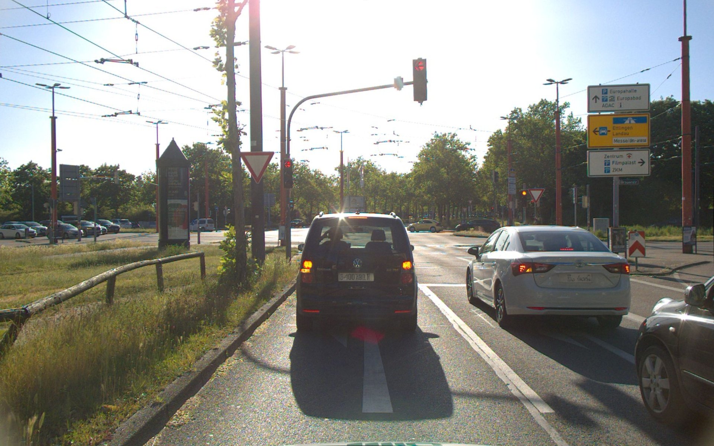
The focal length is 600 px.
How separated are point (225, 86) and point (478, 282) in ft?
21.2

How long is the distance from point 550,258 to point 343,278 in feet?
9.38

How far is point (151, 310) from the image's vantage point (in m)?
7.62

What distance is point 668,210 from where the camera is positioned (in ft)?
222

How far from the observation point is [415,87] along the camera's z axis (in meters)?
16.9

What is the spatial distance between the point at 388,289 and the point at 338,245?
6.29ft

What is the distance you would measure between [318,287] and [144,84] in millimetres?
16546

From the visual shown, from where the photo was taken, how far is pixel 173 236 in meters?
29.8

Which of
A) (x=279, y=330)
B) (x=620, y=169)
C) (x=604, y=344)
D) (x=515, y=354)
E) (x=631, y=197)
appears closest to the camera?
(x=515, y=354)

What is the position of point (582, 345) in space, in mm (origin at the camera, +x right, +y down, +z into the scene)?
(2761, 1512, 7527)

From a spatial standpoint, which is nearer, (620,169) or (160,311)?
(160,311)

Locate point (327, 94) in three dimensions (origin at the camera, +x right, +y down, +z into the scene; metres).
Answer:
(-1.04, -3.55, 17.87)

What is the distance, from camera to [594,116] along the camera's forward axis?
73.6 ft

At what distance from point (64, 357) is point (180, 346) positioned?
1286mm

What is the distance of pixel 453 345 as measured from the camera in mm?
7695

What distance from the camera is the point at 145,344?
19.1 ft

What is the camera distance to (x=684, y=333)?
14.8ft

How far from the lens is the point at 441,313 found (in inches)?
400

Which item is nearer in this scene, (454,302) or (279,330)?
(279,330)

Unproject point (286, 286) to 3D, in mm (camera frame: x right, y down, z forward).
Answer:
(-1616, 1351, 12653)

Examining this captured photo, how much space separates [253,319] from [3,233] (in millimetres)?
65447

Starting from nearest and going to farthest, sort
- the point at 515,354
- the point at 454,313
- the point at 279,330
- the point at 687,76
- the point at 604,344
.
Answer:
the point at 515,354, the point at 604,344, the point at 279,330, the point at 454,313, the point at 687,76

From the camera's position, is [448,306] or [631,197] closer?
[448,306]
